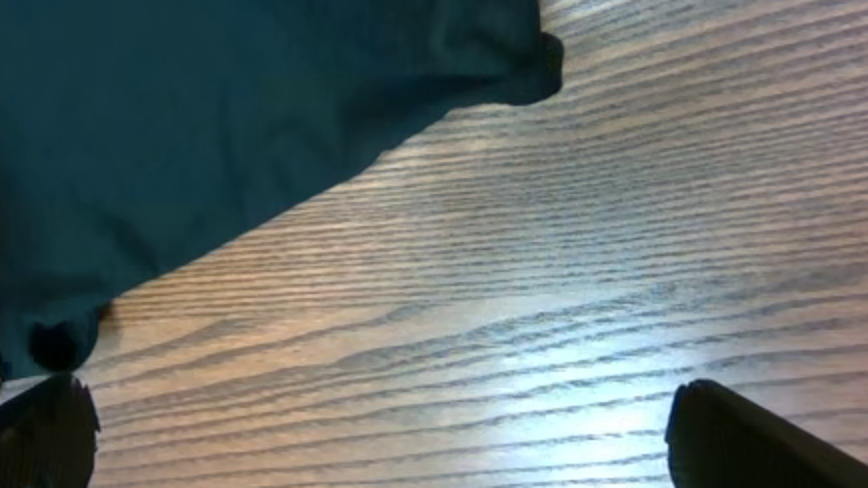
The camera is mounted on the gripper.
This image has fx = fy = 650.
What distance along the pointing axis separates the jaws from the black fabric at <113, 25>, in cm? To be level with the black fabric at <113, 25>, the gripper must still advance 16.1 centimeters.
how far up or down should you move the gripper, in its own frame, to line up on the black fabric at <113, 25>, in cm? For the arm to point straight at the black fabric at <113, 25>, its up/down shift in gripper coordinates is 2.4 centimeters up.
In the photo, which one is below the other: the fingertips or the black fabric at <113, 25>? The fingertips appear below the black fabric at <113, 25> in the photo.
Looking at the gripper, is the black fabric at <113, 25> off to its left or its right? The black fabric at <113, 25> lies to the gripper's left.
